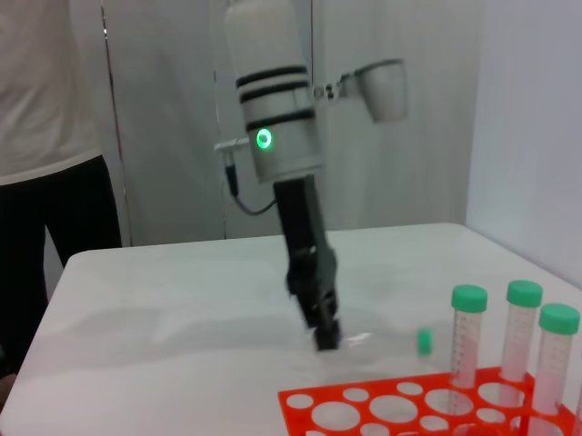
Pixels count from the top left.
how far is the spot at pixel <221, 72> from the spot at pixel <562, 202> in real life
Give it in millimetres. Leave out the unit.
1322
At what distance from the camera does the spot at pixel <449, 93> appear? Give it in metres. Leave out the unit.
0.964
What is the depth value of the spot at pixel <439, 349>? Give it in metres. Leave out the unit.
0.524
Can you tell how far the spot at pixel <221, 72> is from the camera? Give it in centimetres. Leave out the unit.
178.4
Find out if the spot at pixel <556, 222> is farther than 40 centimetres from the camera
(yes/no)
yes
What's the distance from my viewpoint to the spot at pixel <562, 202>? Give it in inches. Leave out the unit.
26.8
